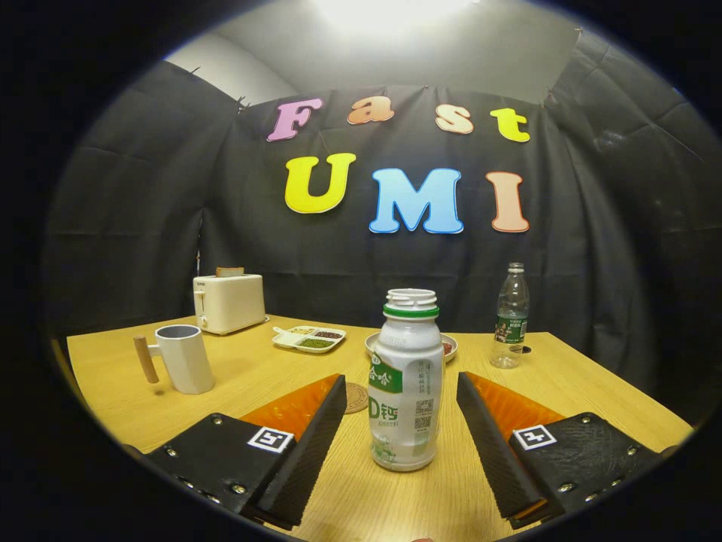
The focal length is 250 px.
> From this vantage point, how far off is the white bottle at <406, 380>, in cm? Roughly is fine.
about 16 centimeters
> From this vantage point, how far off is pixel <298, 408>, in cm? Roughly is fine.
about 10 centimeters
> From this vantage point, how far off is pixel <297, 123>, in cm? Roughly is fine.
about 112 centimeters
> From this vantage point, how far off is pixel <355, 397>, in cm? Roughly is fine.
about 32 centimeters
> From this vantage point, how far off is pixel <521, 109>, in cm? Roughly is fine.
about 80 centimeters
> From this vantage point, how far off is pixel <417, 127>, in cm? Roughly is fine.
about 93 centimeters
